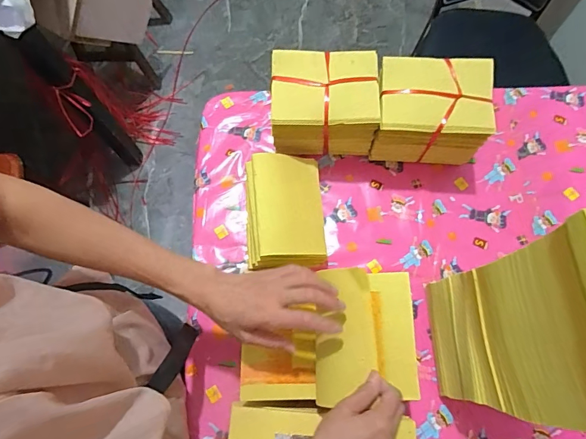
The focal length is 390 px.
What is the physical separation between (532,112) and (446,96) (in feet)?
0.82

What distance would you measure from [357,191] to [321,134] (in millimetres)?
126

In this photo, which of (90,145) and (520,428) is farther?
(90,145)

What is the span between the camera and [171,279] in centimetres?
42.1

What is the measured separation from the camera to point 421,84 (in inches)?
22.26

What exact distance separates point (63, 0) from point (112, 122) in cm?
36.0

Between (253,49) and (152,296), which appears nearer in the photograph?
(152,296)

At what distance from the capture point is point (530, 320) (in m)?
0.38

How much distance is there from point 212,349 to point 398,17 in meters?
1.55

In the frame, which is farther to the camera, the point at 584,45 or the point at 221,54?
the point at 221,54

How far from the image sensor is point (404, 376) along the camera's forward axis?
0.50 metres

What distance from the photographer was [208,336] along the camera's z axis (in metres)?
0.60

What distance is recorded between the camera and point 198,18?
5.432 ft

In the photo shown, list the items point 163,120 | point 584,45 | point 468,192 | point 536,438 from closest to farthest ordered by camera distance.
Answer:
point 536,438
point 468,192
point 584,45
point 163,120

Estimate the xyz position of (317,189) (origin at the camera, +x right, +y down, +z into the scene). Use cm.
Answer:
(3.9, -4.9, 63.6)

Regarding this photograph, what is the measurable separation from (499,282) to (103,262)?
1.365ft

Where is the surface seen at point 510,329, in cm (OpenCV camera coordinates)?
(22.8, 11.6, 40.8)

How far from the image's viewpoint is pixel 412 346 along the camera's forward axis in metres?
0.51

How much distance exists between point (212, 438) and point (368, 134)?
19.59 inches

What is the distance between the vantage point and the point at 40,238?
1.211 ft

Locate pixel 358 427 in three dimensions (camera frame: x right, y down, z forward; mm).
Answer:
(66, 211, 393)

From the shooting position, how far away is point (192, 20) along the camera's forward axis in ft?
5.46

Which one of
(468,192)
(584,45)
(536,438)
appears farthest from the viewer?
(584,45)
